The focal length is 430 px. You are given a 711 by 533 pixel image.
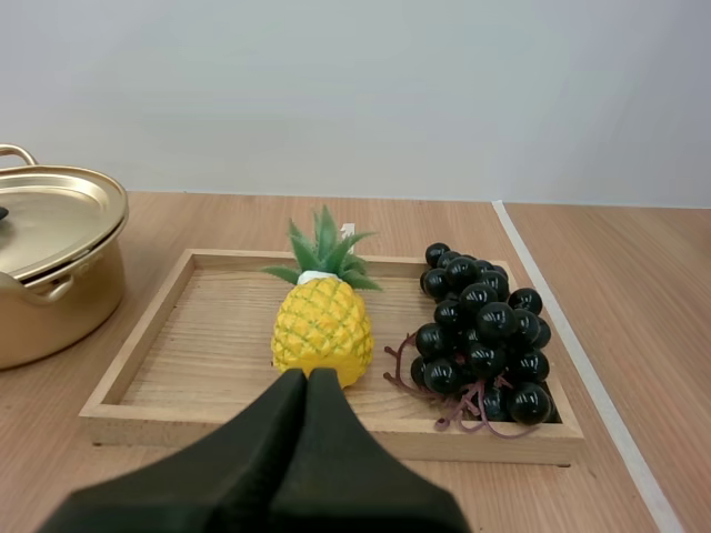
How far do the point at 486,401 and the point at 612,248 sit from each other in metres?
0.270

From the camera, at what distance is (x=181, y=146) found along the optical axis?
0.453m

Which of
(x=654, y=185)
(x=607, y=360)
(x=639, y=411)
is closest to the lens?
(x=639, y=411)

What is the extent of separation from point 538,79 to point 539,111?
3.2 cm

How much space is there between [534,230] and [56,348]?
420mm

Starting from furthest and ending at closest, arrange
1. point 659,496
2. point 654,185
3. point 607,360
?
point 654,185 → point 607,360 → point 659,496

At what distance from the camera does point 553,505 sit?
0.214m

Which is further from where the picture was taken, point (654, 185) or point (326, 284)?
point (654, 185)

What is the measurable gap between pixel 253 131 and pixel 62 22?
187 millimetres

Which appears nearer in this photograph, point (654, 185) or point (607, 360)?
point (607, 360)

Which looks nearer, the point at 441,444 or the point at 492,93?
the point at 441,444

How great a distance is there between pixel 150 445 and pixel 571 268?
13.91 inches

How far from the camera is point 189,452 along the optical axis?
6.7cm

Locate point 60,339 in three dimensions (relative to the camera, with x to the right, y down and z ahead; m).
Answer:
(-0.194, 0.045, 0.277)

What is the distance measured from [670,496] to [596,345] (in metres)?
0.107

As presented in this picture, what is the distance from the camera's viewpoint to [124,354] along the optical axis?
256 mm

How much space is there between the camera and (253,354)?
27.9 centimetres

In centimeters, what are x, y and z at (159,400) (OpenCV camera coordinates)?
(-11.5, 7.5, 24.9)

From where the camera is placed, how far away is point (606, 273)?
378 millimetres

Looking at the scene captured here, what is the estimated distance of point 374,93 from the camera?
419 mm

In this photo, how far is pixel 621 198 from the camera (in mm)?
482

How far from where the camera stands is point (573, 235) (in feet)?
1.412

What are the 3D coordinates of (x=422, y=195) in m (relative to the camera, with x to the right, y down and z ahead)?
(0.072, -0.084, 0.483)
